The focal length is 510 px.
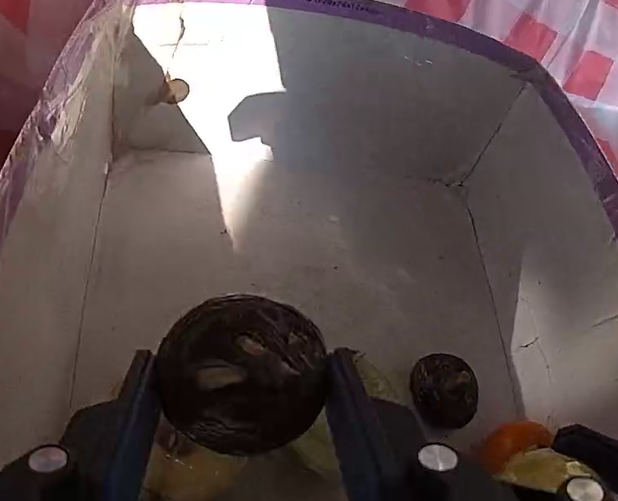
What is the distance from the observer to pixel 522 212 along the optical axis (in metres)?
0.286

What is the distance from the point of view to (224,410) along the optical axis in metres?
0.104

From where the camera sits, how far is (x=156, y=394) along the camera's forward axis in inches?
4.19

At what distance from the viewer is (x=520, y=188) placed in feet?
0.949

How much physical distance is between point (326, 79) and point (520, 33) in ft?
0.825

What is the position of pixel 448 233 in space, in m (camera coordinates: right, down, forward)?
(0.092, -0.011, 0.325)

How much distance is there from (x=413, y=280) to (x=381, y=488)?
0.750 feet

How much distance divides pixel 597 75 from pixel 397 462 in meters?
0.537

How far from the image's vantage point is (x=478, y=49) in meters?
0.263

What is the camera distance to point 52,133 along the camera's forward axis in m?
0.162

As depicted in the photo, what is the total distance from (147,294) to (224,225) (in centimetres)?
6.1

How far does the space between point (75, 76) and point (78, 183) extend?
0.050 meters

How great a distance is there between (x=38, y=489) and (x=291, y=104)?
0.847ft

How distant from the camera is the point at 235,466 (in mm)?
190

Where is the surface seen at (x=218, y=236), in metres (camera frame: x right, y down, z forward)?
(-0.051, -0.008, 0.280)

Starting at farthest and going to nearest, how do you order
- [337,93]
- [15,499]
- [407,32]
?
[337,93]
[407,32]
[15,499]

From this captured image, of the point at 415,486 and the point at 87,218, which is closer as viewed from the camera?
the point at 415,486

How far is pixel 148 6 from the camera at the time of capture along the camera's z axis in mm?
215

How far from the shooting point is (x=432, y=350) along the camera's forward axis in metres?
0.275

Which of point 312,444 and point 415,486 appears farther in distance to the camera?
point 312,444

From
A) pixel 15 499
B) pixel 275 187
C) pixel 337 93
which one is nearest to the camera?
pixel 15 499

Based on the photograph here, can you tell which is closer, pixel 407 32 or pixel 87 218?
pixel 87 218

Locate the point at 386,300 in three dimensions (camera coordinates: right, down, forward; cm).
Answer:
(4.4, 2.8, 28.6)
